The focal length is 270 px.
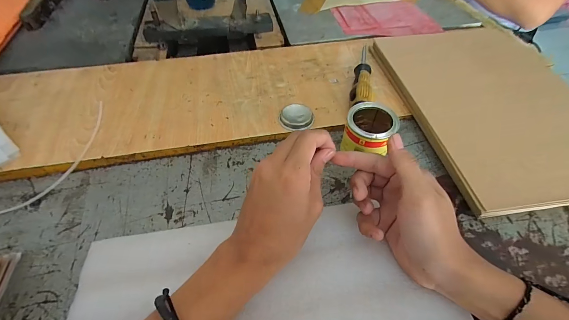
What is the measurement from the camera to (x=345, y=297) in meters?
0.24

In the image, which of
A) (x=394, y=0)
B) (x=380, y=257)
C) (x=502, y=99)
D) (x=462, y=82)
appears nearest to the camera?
(x=380, y=257)

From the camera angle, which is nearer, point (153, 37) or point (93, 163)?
point (93, 163)

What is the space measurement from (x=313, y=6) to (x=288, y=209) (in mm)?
562

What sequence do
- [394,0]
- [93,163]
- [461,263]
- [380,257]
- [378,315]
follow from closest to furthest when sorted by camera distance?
1. [461,263]
2. [378,315]
3. [380,257]
4. [93,163]
5. [394,0]

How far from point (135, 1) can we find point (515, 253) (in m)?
0.82

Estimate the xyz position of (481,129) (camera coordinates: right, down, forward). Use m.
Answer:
(0.308, -0.048, 0.422)

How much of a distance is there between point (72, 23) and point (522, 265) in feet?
2.72

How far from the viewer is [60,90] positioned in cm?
42.0

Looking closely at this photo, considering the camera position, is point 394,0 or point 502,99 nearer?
point 502,99

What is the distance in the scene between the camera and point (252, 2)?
621 mm

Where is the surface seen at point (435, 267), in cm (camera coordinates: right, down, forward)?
(11.7, 8.4, 20.9)

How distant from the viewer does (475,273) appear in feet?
0.66

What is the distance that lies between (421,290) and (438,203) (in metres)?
0.09

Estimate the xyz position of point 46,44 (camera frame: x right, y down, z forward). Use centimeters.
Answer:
(-44.6, -21.6, 50.7)

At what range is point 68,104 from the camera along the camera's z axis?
40.2cm

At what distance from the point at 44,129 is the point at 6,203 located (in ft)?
0.35

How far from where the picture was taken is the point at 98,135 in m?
0.36

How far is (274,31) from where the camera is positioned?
0.54 meters

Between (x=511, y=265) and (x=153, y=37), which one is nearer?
(x=511, y=265)

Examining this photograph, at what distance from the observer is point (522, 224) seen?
0.28 metres

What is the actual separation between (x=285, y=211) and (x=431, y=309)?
153mm

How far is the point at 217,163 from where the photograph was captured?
0.34 metres
